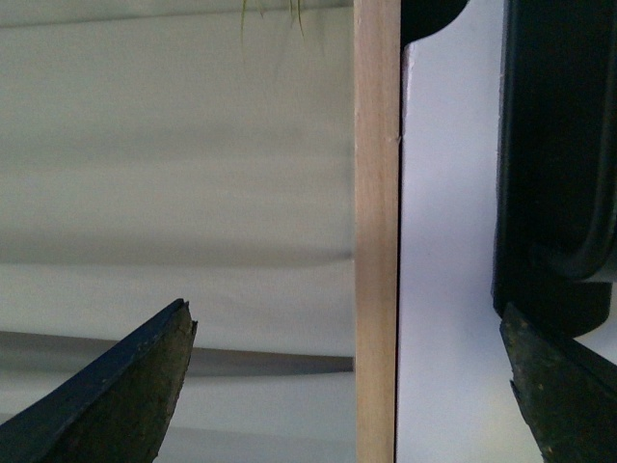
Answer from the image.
Q: Am I to the right of the drawer at x=448, y=251, meaning I should slide left? Return a boolean.
A: false
Q: Estimate the camera's range to the drawer at x=448, y=251. (in millimeters) Write numbers in words.
A: ninety-eight millimetres
